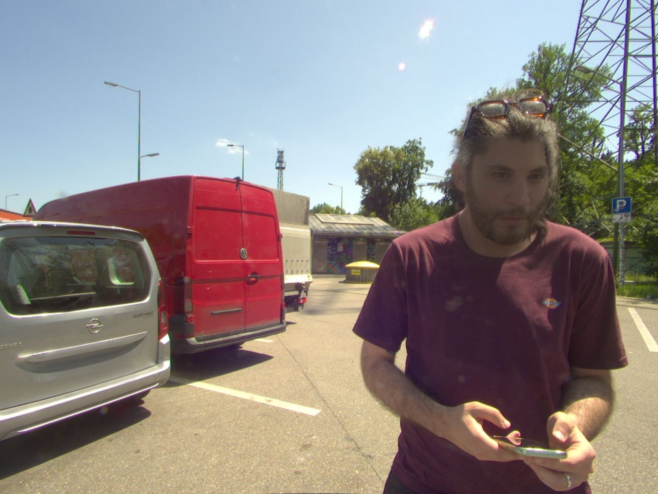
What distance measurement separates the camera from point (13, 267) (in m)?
2.87

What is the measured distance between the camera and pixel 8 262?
8.92 ft

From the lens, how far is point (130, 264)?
12.1 ft

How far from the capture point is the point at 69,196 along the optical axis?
6564 mm

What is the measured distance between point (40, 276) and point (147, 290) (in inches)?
36.4

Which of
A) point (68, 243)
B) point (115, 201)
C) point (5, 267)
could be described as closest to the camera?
point (5, 267)

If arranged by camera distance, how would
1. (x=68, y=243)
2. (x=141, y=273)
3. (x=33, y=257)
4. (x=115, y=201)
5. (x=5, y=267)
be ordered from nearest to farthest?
(x=5, y=267), (x=33, y=257), (x=68, y=243), (x=141, y=273), (x=115, y=201)

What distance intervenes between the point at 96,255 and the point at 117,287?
2.83 ft

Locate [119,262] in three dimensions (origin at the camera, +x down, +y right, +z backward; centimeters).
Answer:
(13, -197, -346)

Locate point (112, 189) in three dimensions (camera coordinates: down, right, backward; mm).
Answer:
(-815, -3406, -5791)

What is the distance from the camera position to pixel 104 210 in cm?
582

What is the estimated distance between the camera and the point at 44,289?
2.92 metres

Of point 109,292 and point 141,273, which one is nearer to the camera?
point 109,292

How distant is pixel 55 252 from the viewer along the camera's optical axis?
119 inches

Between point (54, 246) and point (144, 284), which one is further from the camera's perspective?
point (144, 284)

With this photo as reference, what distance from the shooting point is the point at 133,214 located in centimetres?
538

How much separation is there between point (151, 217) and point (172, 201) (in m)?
0.44

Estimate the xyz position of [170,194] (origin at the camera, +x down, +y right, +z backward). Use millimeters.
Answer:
(-638, -2182, -5008)

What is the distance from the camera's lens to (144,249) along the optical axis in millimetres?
3749

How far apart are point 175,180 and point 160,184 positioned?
283 millimetres

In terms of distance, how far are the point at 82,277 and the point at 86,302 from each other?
288 millimetres

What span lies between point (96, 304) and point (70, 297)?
215mm
